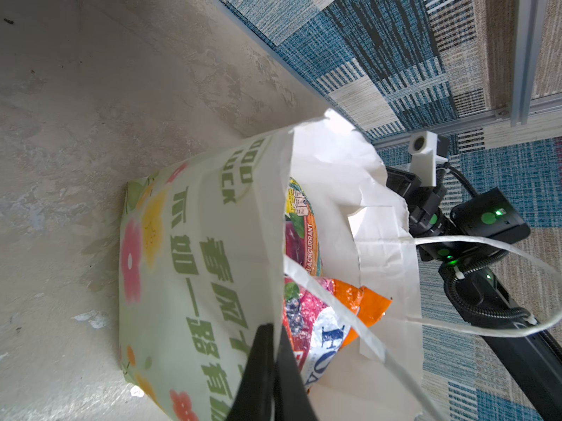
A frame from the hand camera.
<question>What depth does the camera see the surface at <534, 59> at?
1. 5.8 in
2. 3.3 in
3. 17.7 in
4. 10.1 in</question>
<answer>3</answer>
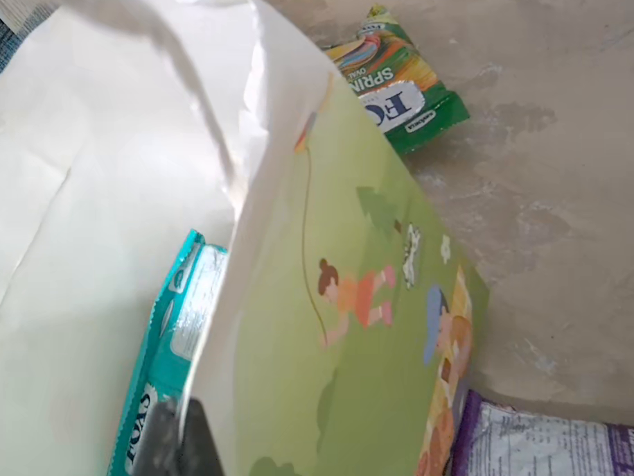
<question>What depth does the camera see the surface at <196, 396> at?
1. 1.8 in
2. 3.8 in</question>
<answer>2</answer>
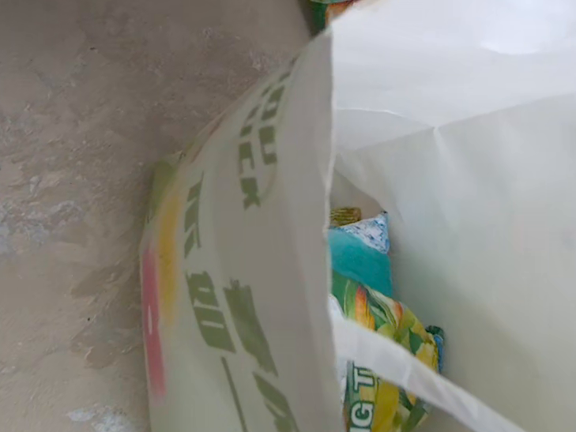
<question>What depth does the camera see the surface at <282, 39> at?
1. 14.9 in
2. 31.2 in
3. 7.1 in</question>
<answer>1</answer>
